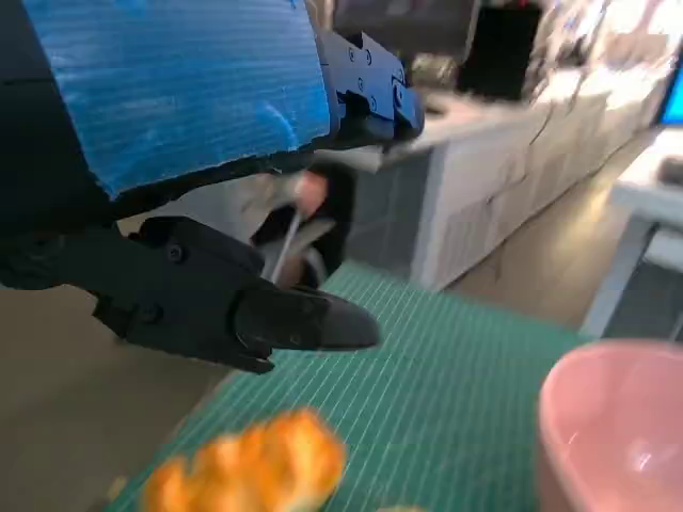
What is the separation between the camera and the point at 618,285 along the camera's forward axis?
41.45 inches

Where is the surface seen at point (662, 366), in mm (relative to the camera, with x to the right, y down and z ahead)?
(206, 69, 266)

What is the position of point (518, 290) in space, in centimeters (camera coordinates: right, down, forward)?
(71.9, 13.0, 168.6)

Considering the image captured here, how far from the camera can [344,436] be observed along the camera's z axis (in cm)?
29.8

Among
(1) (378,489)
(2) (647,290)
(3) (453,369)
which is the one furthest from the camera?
(2) (647,290)

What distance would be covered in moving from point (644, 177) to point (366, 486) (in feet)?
2.98

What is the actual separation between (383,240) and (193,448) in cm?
114.8

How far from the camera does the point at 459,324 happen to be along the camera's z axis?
1.400ft

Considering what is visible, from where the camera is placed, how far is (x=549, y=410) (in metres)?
0.21

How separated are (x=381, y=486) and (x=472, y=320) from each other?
0.712 feet

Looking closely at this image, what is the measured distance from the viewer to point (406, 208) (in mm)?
1305

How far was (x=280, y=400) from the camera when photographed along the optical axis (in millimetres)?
321

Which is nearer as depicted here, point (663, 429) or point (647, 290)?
point (663, 429)

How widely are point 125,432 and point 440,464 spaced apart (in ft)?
3.40

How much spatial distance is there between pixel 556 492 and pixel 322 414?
0.17m

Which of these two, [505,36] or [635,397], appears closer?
[635,397]

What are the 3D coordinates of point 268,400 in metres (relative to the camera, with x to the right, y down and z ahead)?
(-0.055, 0.109, 0.319)

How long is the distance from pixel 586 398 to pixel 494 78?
146.6 centimetres

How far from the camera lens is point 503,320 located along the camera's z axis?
0.44 metres

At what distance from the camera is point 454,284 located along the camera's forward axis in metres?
1.68

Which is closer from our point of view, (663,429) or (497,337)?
(663,429)

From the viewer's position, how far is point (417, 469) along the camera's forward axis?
0.919 feet

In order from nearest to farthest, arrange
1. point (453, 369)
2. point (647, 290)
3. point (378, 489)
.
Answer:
point (378, 489) → point (453, 369) → point (647, 290)
